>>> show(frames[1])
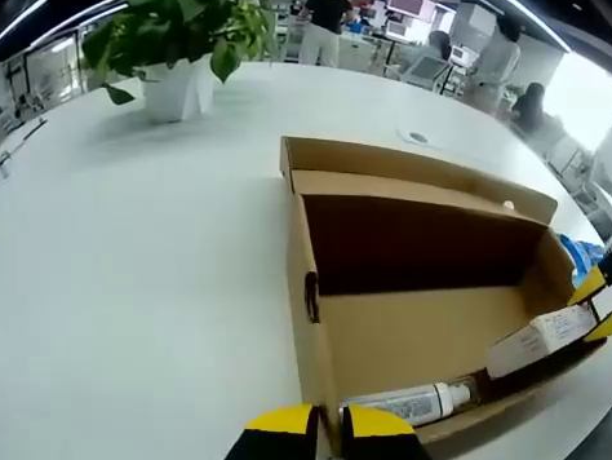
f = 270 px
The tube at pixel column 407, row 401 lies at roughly 14.3 cm from the camera.
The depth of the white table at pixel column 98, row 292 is 20.4 cm.
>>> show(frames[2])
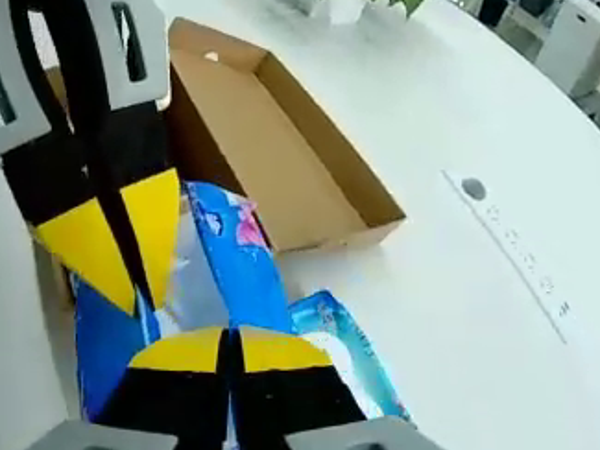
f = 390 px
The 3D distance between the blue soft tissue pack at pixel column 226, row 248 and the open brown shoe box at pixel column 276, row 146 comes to 25.6 cm.
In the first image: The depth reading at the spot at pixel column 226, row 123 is 44.7 cm.
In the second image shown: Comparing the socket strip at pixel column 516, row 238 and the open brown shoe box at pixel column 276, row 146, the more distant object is the socket strip.
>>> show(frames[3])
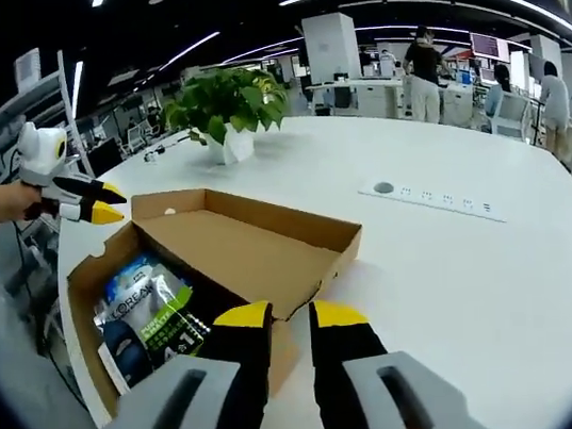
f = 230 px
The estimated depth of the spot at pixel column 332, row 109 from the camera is 398.2 cm.
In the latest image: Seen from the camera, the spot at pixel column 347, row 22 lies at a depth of 378.2 cm.
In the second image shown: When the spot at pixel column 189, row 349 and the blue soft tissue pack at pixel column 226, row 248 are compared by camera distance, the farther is the blue soft tissue pack at pixel column 226, row 248.
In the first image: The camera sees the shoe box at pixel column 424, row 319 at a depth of 21.9 cm.
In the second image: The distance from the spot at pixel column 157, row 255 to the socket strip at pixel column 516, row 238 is 47.2 cm.
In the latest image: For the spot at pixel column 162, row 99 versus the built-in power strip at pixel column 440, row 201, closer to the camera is the built-in power strip at pixel column 440, row 201.
